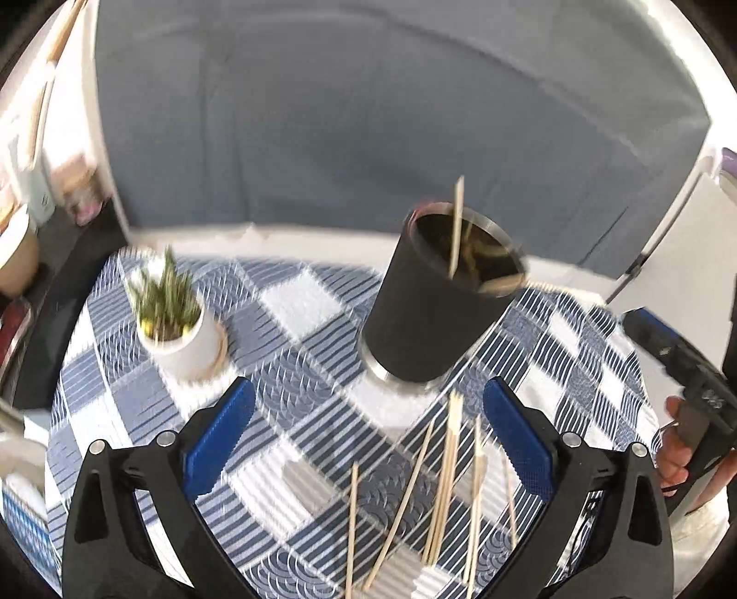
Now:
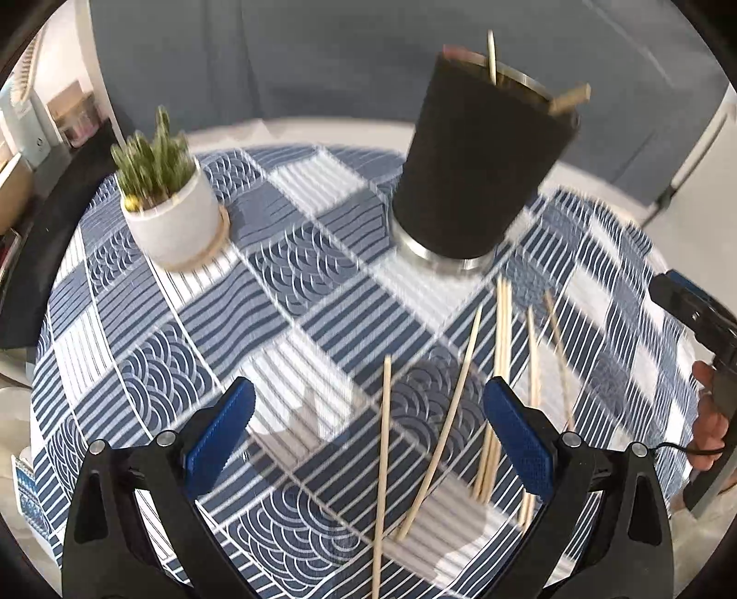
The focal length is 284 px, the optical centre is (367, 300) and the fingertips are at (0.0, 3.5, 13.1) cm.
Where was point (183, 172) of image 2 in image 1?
[190, 311]
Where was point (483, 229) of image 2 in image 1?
[436, 365]
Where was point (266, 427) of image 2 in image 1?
[264, 510]
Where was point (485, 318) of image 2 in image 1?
[437, 429]
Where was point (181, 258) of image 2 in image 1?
[188, 370]
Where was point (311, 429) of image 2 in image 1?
[297, 512]
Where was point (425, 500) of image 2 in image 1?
[384, 562]
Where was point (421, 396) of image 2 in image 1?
[381, 491]
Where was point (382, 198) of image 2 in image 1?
[355, 323]
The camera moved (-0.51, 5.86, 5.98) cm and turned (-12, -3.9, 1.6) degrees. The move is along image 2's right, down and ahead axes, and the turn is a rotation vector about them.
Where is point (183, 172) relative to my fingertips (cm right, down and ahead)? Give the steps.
Match in image 1: (190, 311)
Lens distortion: too large to triangulate
Estimated depth ≈ 15.3 cm
Right of the camera ≈ -12.9 cm
Down from the camera ≈ -9.0 cm
Offset = (right, down, depth) − fingertips = (-12.9, -9.0, 15.3) − (0.0, 3.5, 13.1) = (-12.9, -12.5, 2.2) cm
Between the fingers? no
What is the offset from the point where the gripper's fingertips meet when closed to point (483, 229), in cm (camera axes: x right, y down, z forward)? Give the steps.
Match in image 1: (436, 365)
Lens distortion: too large to triangulate
Estimated depth ≈ 19.7 cm
Right of the camera ≈ 8.7 cm
Down from the camera ≈ -5.3 cm
Offset = (right, down, depth) − fingertips = (8.7, -5.3, 19.7) − (0.0, 3.5, 13.1) = (8.7, -8.8, 6.6) cm
Between the fingers? no
